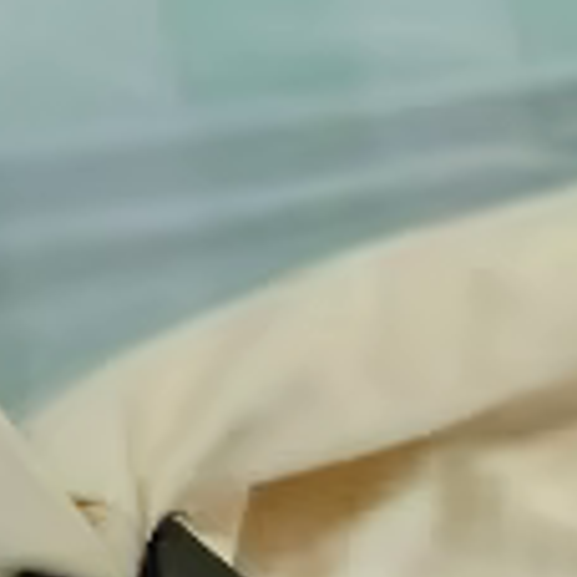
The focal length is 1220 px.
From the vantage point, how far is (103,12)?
0.796ft

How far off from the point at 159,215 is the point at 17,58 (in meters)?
0.041

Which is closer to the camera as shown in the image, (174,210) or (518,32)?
(174,210)

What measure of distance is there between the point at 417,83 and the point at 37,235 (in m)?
0.092

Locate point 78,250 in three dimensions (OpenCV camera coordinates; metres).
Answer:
(-0.040, -0.007, 0.229)

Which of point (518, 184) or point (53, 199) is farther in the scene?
point (518, 184)

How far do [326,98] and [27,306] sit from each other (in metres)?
0.079

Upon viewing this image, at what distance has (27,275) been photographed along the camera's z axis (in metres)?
0.224

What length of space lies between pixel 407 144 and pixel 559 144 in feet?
0.125

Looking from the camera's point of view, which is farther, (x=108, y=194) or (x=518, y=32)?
(x=518, y=32)

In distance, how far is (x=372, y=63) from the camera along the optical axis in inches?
10.43

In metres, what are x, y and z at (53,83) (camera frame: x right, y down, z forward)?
(-0.045, -0.040, 0.235)

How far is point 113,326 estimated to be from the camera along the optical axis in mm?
229

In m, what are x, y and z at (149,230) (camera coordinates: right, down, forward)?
(-0.027, -0.011, 0.236)

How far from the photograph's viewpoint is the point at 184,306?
9.27 inches

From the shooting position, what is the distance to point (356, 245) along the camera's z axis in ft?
0.830

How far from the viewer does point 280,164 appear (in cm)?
25.1

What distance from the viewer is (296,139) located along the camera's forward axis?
0.832 feet

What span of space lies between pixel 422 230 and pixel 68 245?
0.076m

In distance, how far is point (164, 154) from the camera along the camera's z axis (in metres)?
0.241
